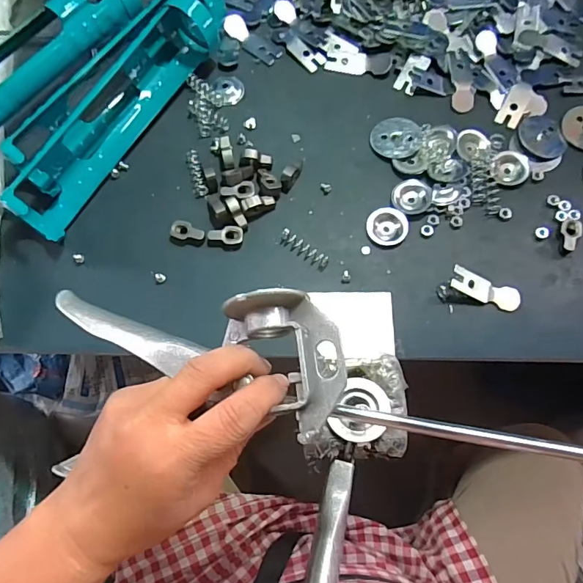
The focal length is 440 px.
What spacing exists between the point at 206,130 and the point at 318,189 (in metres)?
0.123

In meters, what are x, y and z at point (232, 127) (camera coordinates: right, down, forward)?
(-0.058, -0.153, 0.437)

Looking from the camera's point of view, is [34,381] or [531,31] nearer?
[531,31]

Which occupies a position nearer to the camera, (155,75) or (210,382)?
(210,382)

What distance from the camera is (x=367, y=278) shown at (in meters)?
0.386

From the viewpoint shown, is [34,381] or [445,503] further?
[34,381]

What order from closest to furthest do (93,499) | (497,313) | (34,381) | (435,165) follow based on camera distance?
1. (93,499)
2. (497,313)
3. (435,165)
4. (34,381)

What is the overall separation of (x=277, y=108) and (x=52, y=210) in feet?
0.761

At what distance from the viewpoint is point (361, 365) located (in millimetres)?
332

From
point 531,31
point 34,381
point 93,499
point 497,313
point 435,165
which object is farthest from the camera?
point 34,381

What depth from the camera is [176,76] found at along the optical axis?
17.68 inches

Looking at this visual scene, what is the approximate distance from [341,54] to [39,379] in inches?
27.83

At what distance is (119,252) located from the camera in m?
0.395

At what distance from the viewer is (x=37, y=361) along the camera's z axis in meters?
0.776

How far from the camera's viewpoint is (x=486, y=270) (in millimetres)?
388

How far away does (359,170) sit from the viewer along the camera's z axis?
1.383 feet

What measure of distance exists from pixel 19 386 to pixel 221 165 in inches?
24.70

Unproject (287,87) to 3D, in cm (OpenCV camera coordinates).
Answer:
(-0.5, -19.6, 45.6)

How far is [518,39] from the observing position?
47.2 centimetres

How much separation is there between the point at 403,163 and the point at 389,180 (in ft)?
0.073

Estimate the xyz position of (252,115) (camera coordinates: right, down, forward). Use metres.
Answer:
(-0.039, -0.166, 0.445)

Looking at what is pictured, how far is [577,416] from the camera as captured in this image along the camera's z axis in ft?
2.804

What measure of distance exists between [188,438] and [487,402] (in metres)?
0.918
